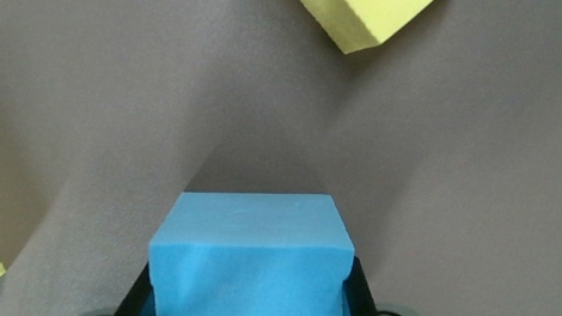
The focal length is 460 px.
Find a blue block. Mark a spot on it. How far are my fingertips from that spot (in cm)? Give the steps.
Where the fingertips would meet: pixel (253, 278), depth ≈ 16.4 cm
Blue block: pixel (250, 268), depth ≈ 13.1 cm
Ahead = object depth - fingertip depth = 13.1 - 16.4 = -3.3 cm
Right of the fingertips ≈ 0.1 cm
Down from the fingertips ≈ -1.5 cm
Distance = sqrt(ahead^2 + right^2 + down^2) = sqrt((-3.3)^2 + 0.1^2 + (-1.5)^2) = 3.6 cm
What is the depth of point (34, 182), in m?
0.19
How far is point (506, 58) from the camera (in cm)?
18.8
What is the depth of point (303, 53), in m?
0.18
